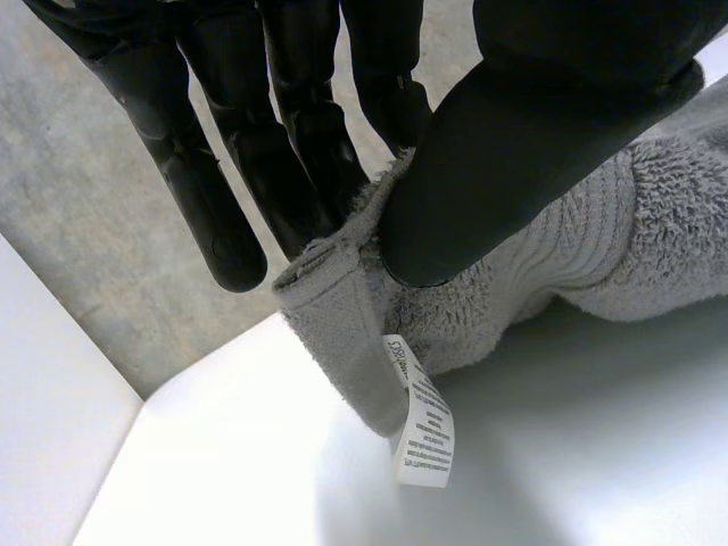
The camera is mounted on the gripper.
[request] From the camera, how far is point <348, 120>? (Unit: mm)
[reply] 611 mm
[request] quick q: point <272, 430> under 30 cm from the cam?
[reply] no
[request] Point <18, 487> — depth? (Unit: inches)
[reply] 14.4 in
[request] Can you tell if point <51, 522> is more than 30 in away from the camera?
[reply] no
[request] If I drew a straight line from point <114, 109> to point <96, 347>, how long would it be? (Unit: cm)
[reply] 30.6 cm
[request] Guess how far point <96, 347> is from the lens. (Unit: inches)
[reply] 23.0 in
